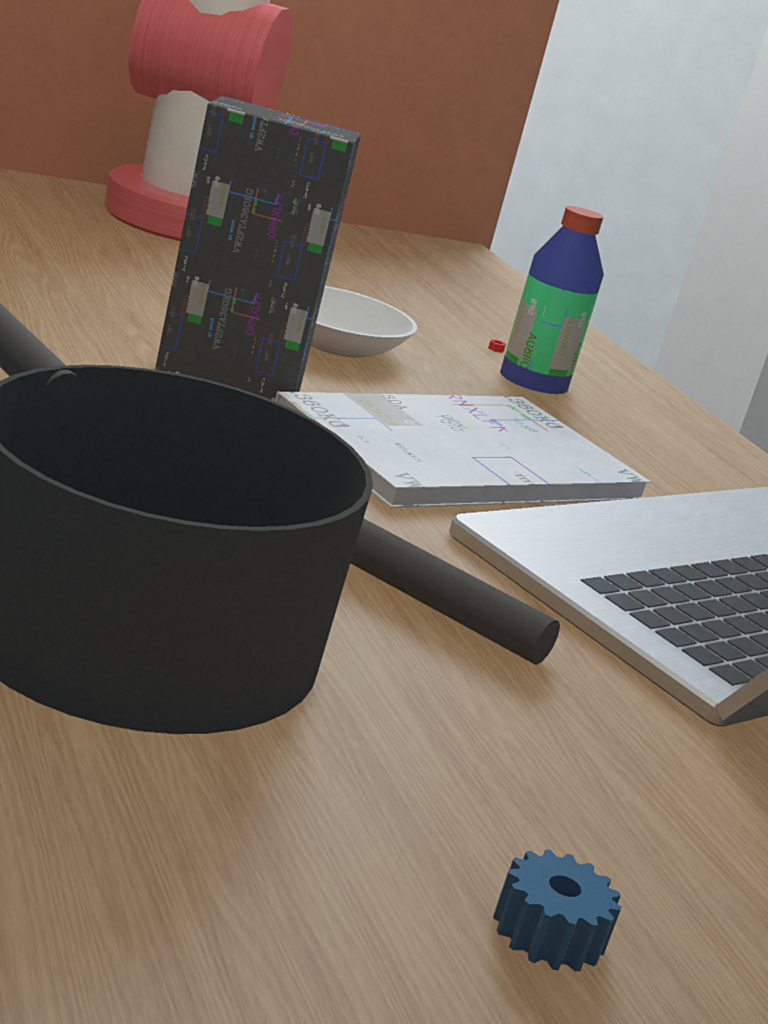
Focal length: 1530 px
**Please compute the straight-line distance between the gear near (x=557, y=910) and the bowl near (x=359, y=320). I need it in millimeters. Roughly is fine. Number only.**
726

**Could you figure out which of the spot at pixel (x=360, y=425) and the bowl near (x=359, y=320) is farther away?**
bowl near (x=359, y=320)

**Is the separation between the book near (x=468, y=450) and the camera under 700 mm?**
No

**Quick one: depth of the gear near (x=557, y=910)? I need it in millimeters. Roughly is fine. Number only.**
540

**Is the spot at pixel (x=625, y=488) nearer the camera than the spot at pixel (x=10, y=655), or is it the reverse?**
spot at pixel (x=10, y=655)

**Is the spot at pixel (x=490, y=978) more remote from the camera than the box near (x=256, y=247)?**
No

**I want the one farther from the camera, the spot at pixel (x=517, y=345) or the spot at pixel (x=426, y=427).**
spot at pixel (x=517, y=345)

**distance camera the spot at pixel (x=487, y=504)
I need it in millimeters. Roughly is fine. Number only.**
940

